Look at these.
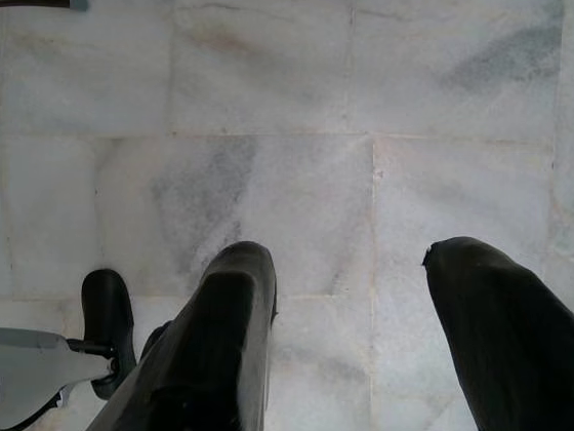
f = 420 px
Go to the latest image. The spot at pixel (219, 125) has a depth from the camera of 65 centimetres.
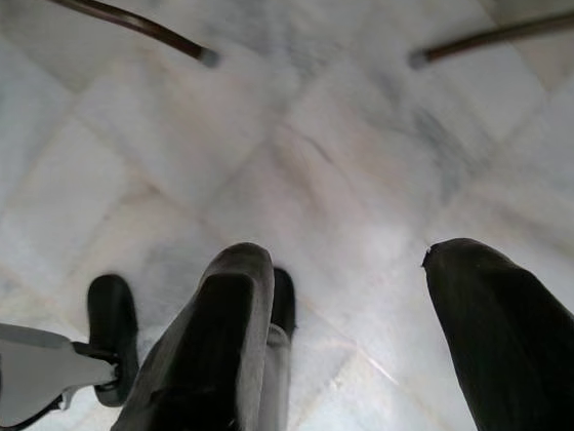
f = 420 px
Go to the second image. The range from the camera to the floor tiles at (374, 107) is 64 centimetres.
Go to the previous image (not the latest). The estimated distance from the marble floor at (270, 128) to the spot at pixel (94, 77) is 29 centimetres.
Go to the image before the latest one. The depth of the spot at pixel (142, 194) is 66 centimetres.
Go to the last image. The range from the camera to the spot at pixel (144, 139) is 65 centimetres.
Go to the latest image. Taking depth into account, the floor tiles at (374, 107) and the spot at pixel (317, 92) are 9 centimetres apart.
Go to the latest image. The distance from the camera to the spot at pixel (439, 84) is 64 centimetres.
